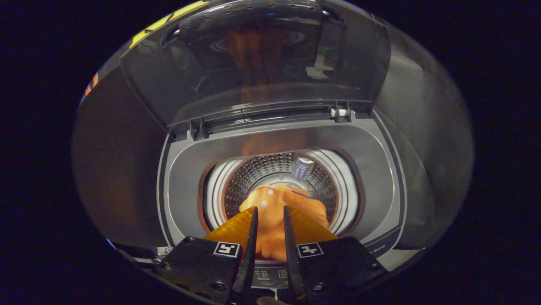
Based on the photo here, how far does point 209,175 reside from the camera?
0.23 meters

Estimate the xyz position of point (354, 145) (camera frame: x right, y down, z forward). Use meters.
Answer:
(0.126, -0.017, 0.187)

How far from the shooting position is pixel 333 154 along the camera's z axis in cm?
22.5

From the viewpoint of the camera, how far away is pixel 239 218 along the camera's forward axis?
11.2 centimetres

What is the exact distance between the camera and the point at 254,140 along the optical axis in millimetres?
188

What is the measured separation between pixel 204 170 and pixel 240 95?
165mm

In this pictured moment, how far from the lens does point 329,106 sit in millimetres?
177

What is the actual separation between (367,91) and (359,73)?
0.130 ft

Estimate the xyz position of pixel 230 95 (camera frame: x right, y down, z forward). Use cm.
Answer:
(-5.8, -8.7, 15.6)

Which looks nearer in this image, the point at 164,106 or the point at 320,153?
the point at 164,106

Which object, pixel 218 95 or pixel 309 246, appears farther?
pixel 218 95

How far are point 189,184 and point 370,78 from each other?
0.35 metres

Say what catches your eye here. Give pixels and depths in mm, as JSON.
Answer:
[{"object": "washing machine", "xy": [380, 169], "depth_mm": 152}, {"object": "lid", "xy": [253, 63], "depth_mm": 119}]

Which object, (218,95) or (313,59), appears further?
(218,95)

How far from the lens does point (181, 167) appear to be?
0.19 m

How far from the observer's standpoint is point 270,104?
17.5 cm

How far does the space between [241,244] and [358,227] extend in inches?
6.56

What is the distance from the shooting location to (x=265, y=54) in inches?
4.31
